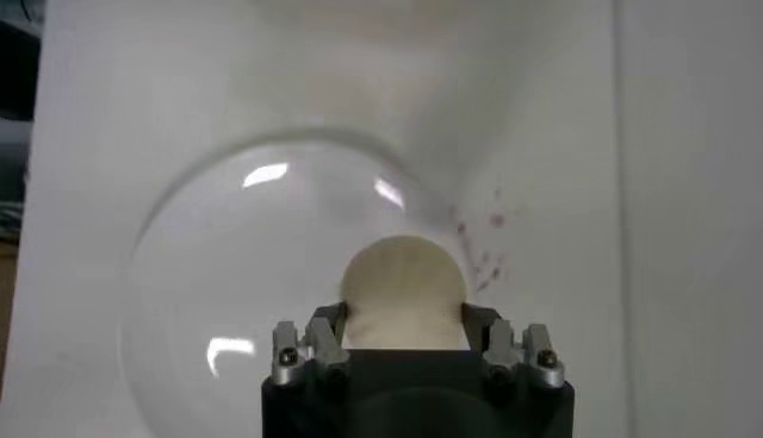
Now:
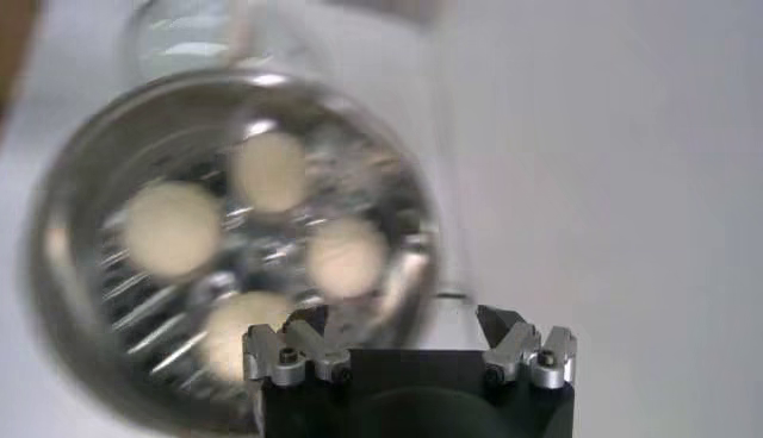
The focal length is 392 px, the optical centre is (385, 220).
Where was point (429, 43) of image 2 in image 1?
out of view
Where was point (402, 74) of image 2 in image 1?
out of view
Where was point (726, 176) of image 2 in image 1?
out of view
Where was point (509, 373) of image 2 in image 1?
on the gripper
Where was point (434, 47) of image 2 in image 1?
out of view
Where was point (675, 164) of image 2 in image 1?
out of view
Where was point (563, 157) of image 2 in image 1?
out of view
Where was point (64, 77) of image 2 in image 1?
out of view
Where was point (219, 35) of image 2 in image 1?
out of view
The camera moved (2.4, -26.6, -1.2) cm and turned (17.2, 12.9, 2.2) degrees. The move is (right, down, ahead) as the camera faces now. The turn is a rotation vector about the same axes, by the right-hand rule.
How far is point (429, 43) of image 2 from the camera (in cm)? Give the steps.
Same point in image 1: out of view, so can't triangulate
Depth ≈ 78.1 cm
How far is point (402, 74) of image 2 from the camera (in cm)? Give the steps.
Same point in image 1: out of view, so can't triangulate
Depth ≈ 72.2 cm
